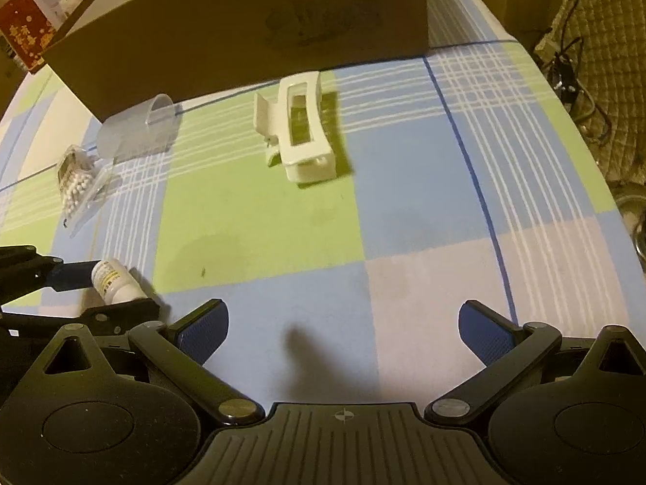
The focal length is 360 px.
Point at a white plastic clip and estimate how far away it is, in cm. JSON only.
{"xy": [308, 161], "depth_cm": 21.9}
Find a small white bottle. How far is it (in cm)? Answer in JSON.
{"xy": [116, 286], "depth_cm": 19.8}
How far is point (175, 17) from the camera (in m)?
0.224
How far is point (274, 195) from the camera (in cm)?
24.0
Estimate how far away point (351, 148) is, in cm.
24.5
